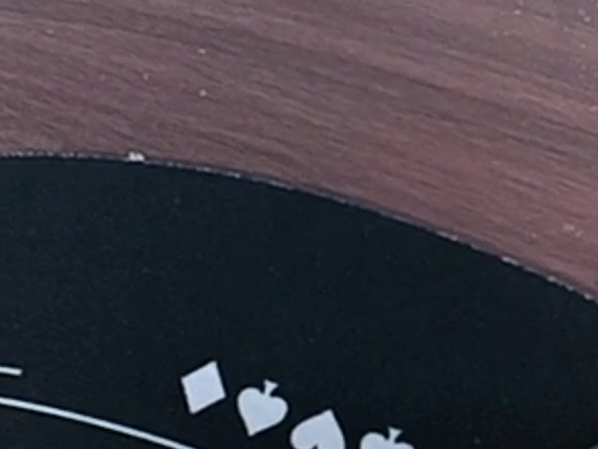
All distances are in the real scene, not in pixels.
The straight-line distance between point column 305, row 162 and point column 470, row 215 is 34 millimetres.
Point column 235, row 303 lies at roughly 121 millimetres from the camera.
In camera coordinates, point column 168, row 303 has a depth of 123 millimetres.
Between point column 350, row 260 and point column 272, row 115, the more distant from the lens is point column 272, row 115.
